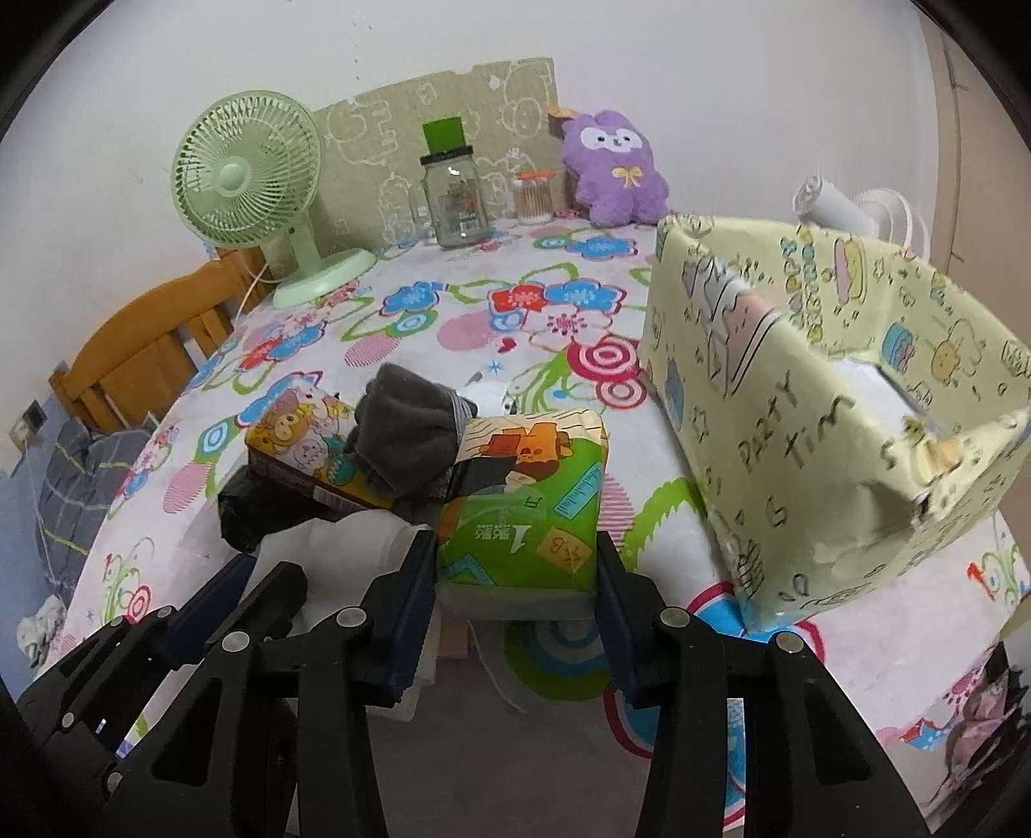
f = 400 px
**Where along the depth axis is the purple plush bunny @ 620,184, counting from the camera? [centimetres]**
44.0 cm.

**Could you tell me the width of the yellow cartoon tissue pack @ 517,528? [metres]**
0.048 m.

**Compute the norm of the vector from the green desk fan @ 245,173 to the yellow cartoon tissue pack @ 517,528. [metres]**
0.496 m.

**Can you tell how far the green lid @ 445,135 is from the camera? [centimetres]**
39.4 cm.

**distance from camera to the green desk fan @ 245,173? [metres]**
0.301 m.

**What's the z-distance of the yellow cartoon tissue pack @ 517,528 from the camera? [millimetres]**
112 mm.

